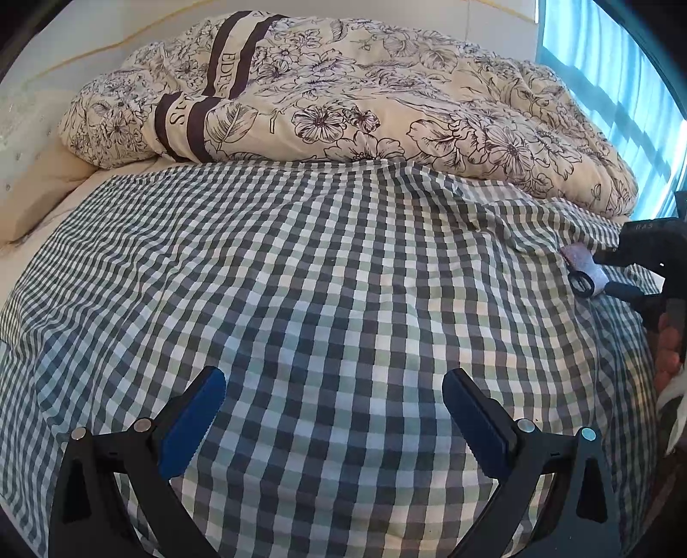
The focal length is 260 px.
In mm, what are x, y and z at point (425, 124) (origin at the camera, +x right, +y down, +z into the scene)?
(120, -221, 278)

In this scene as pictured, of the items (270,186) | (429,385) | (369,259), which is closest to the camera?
(429,385)

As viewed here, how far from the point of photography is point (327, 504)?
99 mm

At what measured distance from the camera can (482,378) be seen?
5.55 inches

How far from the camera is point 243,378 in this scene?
144 millimetres

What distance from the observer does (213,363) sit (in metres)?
0.15

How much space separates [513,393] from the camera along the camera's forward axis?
13.2 cm

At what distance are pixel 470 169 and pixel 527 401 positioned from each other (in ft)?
0.98

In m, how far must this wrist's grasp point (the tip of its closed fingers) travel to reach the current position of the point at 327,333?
0.04

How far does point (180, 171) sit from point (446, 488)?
47.2cm

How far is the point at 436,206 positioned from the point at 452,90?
33.2cm

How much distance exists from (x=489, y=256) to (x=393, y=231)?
9.0 cm

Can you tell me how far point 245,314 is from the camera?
173 mm

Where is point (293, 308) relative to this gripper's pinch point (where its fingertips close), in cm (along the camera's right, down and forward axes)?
(-2.7, -2.5, 4.6)

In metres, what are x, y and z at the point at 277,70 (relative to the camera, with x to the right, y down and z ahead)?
(-0.124, -0.494, 0.419)

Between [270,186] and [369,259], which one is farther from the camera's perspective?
[270,186]

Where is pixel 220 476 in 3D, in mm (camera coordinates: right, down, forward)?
(-59, 96, 105)

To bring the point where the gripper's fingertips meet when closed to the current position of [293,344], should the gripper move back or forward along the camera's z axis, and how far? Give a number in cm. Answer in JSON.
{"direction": "forward", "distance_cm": 2.8}

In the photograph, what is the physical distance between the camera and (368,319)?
17.1 centimetres

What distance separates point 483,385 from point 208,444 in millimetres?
164

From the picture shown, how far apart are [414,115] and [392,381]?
0.32 m

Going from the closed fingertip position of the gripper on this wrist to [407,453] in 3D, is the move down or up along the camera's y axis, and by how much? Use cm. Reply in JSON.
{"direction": "down", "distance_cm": 4.8}

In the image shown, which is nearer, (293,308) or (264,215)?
(293,308)

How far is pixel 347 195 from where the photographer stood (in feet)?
0.88

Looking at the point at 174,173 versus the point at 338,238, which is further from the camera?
the point at 174,173

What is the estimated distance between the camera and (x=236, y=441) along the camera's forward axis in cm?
11.9

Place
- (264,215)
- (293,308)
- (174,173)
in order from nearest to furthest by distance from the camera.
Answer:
(293,308) → (264,215) → (174,173)
